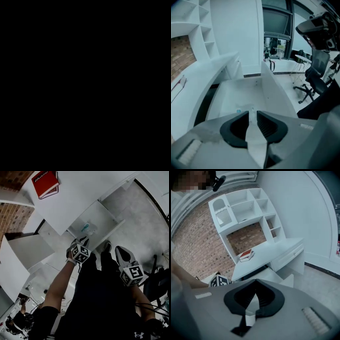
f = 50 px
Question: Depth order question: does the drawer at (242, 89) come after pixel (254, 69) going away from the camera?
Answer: no

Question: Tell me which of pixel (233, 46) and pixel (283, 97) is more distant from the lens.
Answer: pixel (233, 46)

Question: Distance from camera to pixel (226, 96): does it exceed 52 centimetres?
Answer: no

